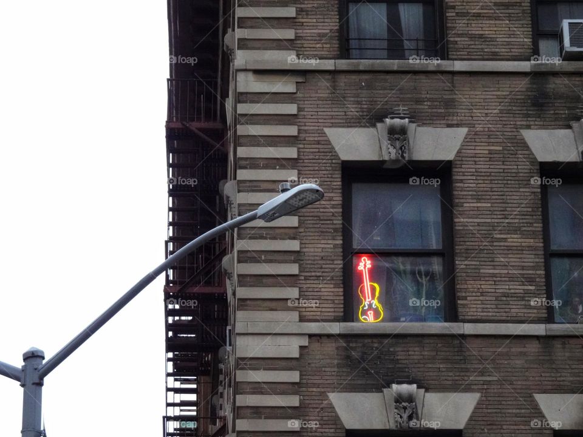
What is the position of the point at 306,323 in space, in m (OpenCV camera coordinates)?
(0.19, 1.35, 15.03)

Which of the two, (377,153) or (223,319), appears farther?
(223,319)

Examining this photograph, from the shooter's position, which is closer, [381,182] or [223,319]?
[381,182]

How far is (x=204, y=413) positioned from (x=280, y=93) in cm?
2393

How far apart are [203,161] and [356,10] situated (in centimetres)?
922

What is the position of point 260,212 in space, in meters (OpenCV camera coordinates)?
(-0.34, -0.07, 12.73)

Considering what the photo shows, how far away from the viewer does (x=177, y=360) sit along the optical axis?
30.4 metres

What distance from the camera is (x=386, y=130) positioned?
15.9 meters

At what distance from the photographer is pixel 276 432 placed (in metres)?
14.5

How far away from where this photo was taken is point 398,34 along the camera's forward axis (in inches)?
674

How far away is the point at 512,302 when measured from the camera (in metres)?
15.2

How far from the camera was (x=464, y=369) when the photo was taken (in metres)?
14.9

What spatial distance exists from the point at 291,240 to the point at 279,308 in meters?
0.93

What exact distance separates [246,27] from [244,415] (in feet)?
18.2

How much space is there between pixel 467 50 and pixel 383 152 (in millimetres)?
2086

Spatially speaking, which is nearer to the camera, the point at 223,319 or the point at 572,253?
the point at 572,253

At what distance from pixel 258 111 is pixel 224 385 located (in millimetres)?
8791

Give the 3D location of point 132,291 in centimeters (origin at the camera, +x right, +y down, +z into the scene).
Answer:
(-165, 76, 1212)

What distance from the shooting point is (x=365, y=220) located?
16.0 m

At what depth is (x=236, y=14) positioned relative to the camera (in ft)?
54.9

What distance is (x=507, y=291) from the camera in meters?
15.3
